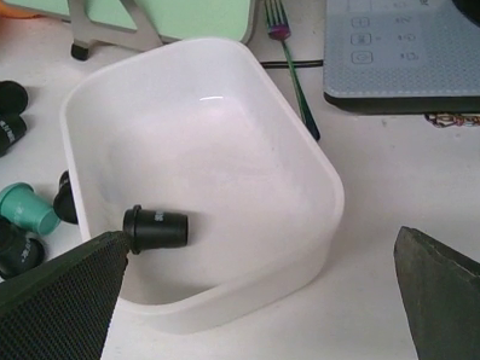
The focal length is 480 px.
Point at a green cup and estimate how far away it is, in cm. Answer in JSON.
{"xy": [17, 202], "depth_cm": 36.6}
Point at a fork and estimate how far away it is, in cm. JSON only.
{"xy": [277, 23], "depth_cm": 51.7}
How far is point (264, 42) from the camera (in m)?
0.51
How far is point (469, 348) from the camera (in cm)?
9.7
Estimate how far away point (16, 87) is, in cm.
47.1
